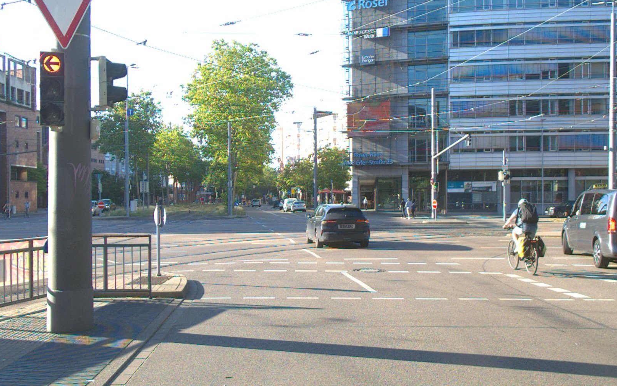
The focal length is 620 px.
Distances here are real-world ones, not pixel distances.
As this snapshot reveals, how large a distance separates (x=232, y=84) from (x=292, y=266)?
190 feet

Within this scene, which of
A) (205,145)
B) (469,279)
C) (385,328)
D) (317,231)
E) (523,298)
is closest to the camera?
(385,328)

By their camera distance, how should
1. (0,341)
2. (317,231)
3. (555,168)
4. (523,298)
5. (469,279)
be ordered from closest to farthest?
(0,341) < (523,298) < (469,279) < (317,231) < (555,168)

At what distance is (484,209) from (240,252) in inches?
1876

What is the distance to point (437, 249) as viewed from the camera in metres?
19.6

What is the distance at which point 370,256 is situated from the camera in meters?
17.7

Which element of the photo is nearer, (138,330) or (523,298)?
(138,330)

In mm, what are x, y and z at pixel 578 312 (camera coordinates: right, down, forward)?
(3868, 1634, 9021)

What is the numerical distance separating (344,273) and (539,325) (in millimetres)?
5932

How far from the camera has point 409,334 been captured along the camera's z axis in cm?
741

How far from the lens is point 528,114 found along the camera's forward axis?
6036 cm

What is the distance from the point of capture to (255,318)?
822 centimetres

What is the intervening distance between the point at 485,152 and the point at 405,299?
52998 millimetres

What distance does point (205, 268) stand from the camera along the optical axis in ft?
47.4

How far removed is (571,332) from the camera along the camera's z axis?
7.64m

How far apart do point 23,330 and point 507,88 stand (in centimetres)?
5861

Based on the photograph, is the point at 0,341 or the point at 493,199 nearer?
the point at 0,341

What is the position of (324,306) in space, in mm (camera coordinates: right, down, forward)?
(234, 1604, 9187)

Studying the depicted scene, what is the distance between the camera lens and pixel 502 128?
198 feet

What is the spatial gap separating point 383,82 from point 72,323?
5915cm

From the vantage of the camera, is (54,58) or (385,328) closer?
(54,58)

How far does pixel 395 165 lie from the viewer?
63.6 m

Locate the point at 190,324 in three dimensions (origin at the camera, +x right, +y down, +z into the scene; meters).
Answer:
(-1.49, 1.58, 7.82)
